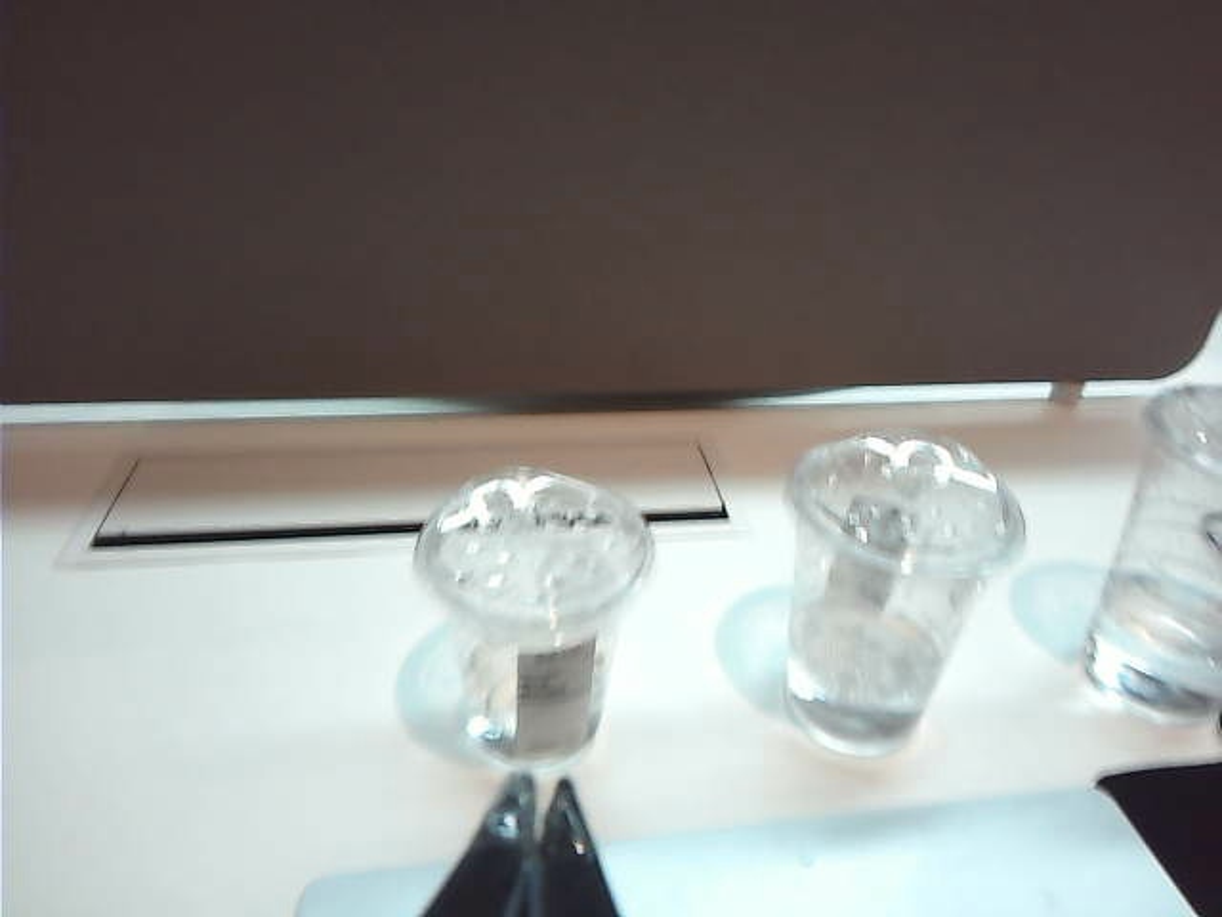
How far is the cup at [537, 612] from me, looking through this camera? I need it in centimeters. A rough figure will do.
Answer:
The depth is 32 centimeters.
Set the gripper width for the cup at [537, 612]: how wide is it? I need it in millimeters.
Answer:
76 millimeters wide.
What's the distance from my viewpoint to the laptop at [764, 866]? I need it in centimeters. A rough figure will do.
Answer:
The laptop at [764, 866] sits about 33 centimeters away.
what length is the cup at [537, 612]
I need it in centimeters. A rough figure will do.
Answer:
Roughly 13 centimeters.
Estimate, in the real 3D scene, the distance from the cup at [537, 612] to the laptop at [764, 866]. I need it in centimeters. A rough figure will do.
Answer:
Around 13 centimeters, point to point.
